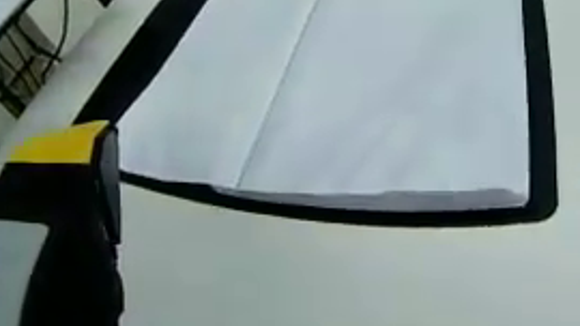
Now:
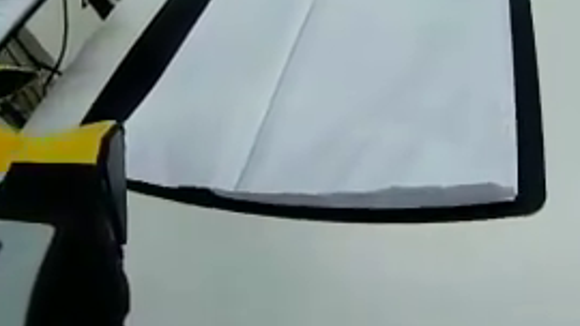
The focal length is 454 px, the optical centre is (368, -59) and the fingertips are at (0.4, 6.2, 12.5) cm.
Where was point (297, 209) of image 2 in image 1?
[301, 209]
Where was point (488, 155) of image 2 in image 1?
[499, 157]
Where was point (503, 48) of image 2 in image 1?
[515, 46]
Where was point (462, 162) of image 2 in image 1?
[472, 164]
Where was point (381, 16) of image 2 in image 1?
[390, 11]
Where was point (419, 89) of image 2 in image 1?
[430, 87]
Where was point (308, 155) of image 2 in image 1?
[313, 154]
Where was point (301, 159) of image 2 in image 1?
[306, 158]
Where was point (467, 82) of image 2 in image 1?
[478, 82]
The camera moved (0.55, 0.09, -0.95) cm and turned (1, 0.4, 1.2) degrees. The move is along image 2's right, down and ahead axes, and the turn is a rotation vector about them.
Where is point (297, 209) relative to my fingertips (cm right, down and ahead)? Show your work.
Same point in image 1: (301, 209)
Lens distortion: noticeable, but triangulation still works here
Corrected for the turn = (301, 209) rotated by (-1, -0.4, -1.2) degrees = (303, 221)
Shift in y = 221 - 209 = 12 px
Pixels from centre = 221 - (-59) = 280 px
Depth = (focal length * move down - pixels from centre * move ahead) / shift = (454 * 0.09 - 280 * (-0.95)) / 12 = (40.86 - (-266)) / 12 = 306.86 / 12 = 25.6 cm
Right of the camera: about -4.6 cm
Down from the camera: about 17.5 cm
Offset = (right, down, depth) - fingertips = (-4.6, 17.5, 25.6) - (0.4, 6.2, 12.5) = (-5.0, 11.3, 13.1) cm
If I closed now, would that point be between the fingertips? no
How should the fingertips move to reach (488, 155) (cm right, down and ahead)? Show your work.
Same point in image 1: (499, 157)
Lens distortion: too large to triangulate
Estimated depth: about 22.6 cm
Right of the camera: about 6.7 cm
Down from the camera: about 11.9 cm
Offset = (right, down, depth) - fingertips = (6.7, 11.9, 22.6) - (0.4, 6.2, 12.5) = (6.3, 5.7, 10.1) cm
If I closed now, would that point be between the fingertips? no
